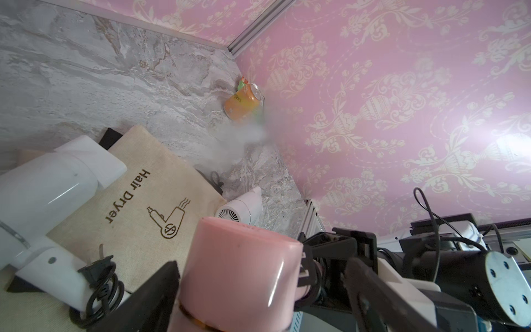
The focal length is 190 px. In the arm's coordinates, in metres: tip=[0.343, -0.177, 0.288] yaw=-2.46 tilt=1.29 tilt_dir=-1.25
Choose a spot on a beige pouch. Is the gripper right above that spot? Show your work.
Beige pouch: at (149, 212)
Where the gripper would land: (107, 292)
Offset right in the picture ≈ 0.026 m
Offset up in the picture ≈ 0.109 m
Picture right, in the arm's axes = (cos(yaw), sin(yaw)) = (cos(-2.46), sin(-2.46)) = (-0.777, -0.630)
Picture up, in the arm's axes = (-sin(yaw), cos(yaw)) = (0.630, -0.777)
Move = offset right × picture right + offset up × picture up = 0.026 × (-0.777, -0.630) + 0.109 × (0.630, -0.777) = (0.048, -0.101) m
Target = tip + move = (0.343, -0.177) + (0.048, -0.101) = (0.391, -0.278) m
Distance to move = √(0.048² + (-0.101)²) = 0.112 m
Lined up (within 0.02 m)? 0.112 ≥ 0.02, so no
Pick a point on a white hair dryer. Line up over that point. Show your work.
White hair dryer: at (48, 183)
Where the gripper would land: (107, 292)
Offset right in the picture ≈ -0.093 m
Offset up in the picture ≈ 0.082 m
Picture right, in the arm's axes = (cos(yaw), sin(yaw)) = (cos(-2.46), sin(-2.46)) = (-0.777, -0.630)
Picture up, in the arm's axes = (-sin(yaw), cos(yaw)) = (0.630, -0.777)
Move = offset right × picture right + offset up × picture up = -0.093 × (-0.777, -0.630) + 0.082 × (0.630, -0.777) = (0.124, -0.005) m
Target = tip + move = (0.343, -0.177) + (0.124, -0.005) = (0.467, -0.182) m
Distance to move = √(0.124² + (-0.005)²) = 0.124 m
Lined up to begin with (within 0.02 m)? 0.124 ≥ 0.02, so no
